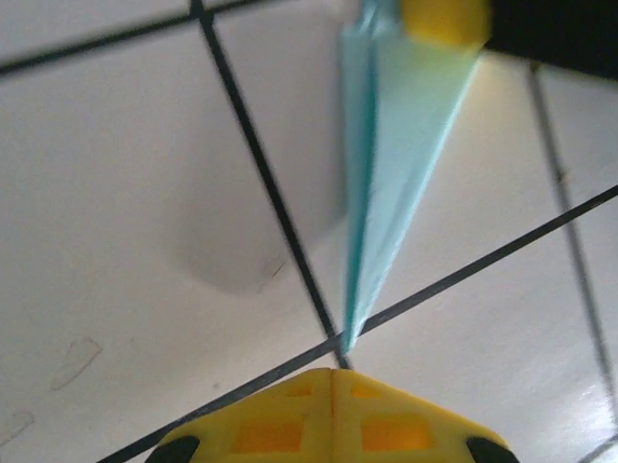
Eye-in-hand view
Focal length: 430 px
depth of the point at (270, 245):
4.8 inches
distance from the point at (446, 269) to the point at (270, 245):
2.4 inches
the point at (201, 416) depth from viewpoint:
4.8 inches
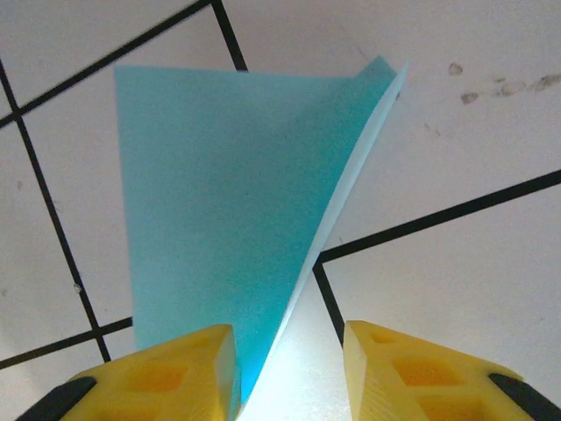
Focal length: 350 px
depth of the point at (394, 338):
3.1 inches
distance from the point at (280, 192) to the point at (504, 291):
3.1 inches
the point at (129, 299) depth from viewpoint:
5.5 inches
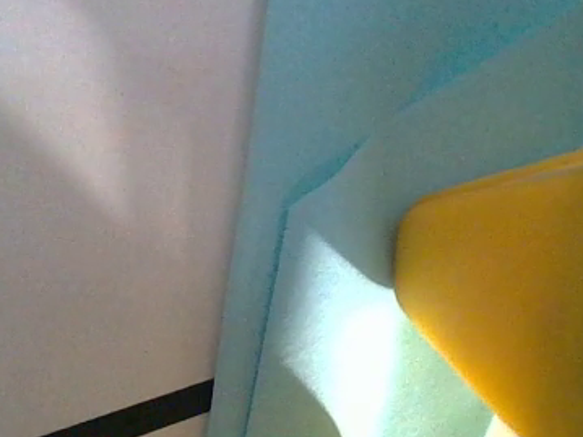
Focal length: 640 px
depth of the point at (483, 393):
2.9 inches
distance from the point at (557, 387) to the point at (453, 90):
2.1 inches
the point at (445, 156) depth from viewpoint:
3.9 inches
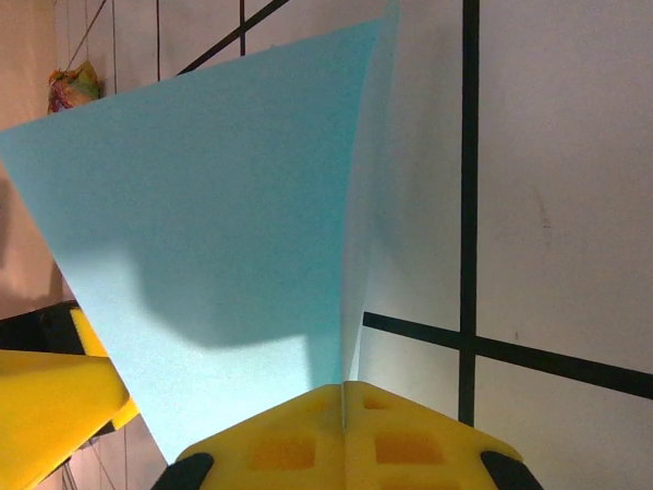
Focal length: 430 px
depth of the point at (558, 109):
3.0 inches
distance from the point at (74, 474) to the point at (558, 109):
26.8 inches
the point at (81, 319) depth from viewpoint:
8.0 inches
